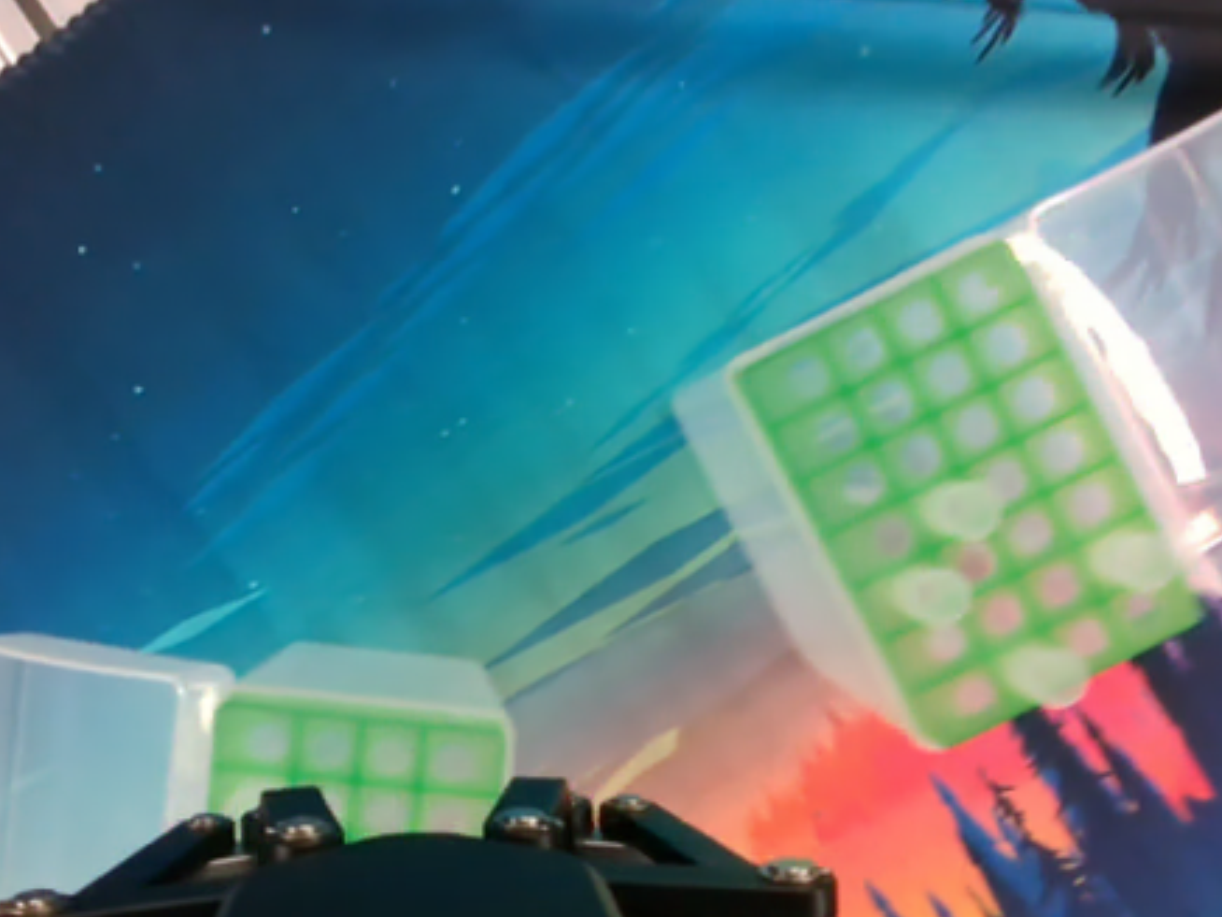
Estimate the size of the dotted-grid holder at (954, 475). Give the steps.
Real size ~ 12.2 cm
Edges: (861, 298), (1072, 694)
Size in the image = sqrt((1072 - 861)**2 + (694 - 298)**2) = 449 px
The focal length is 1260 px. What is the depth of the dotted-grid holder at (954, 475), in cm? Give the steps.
Distance from the camera = focal length * real size / size in the image = 1260 * 12.2 / 449 = 34.2 cm
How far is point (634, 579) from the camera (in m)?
0.492
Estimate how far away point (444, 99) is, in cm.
49.3
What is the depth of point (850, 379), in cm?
35.9
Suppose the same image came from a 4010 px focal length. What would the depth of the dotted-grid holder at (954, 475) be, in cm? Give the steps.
Distance from the camera = focal length * real size / size in the image = 4010 * 12.2 / 449 = 109.0 cm
